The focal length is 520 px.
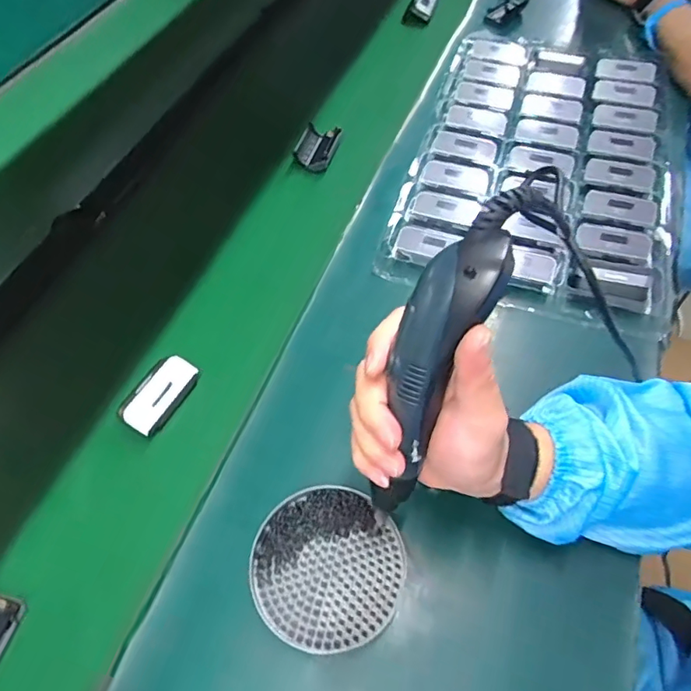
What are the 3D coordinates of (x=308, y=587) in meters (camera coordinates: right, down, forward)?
(-0.027, 0.179, 0.387)

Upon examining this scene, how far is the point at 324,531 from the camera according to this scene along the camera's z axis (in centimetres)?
40.6

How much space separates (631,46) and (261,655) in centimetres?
90.3

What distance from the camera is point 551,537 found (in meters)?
0.376

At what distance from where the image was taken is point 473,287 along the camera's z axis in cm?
27.1

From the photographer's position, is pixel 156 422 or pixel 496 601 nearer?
pixel 496 601

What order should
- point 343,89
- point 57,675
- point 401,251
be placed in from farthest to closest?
1. point 343,89
2. point 401,251
3. point 57,675

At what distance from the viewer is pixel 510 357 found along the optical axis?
0.511 meters

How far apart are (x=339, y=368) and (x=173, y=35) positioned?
1.025m

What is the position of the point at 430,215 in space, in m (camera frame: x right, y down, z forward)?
(0.096, -0.145, 0.586)

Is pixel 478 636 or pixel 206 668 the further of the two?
pixel 478 636

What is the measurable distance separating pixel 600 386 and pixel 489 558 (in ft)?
0.535

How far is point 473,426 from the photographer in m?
0.288

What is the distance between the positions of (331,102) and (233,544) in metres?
0.943

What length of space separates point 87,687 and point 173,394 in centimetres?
23.0

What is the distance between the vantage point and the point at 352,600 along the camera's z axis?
1.251 ft

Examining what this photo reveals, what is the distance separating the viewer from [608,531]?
393mm

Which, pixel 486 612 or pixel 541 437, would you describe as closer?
pixel 541 437

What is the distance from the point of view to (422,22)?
0.894 meters

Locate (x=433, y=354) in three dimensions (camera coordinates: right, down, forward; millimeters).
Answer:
(48, 5, 286)

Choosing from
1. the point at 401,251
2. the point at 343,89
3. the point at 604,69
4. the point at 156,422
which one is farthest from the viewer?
the point at 343,89

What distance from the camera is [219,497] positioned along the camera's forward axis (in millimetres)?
418

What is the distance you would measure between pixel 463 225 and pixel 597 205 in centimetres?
15.3
